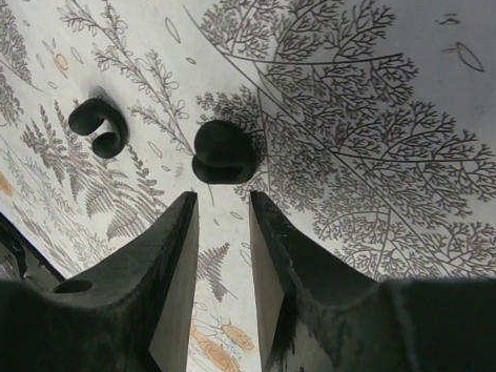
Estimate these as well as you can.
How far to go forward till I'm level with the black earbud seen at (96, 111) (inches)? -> Close to 2.0 inches.
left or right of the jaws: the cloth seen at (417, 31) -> Right, as far as I can tell.
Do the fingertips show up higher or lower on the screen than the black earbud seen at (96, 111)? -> The fingertips are lower in the picture.
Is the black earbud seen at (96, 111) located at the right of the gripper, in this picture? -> no
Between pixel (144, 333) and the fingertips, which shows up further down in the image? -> Pixel (144, 333) is further down in the image.
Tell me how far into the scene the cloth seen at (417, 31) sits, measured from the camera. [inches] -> 3.9 inches.
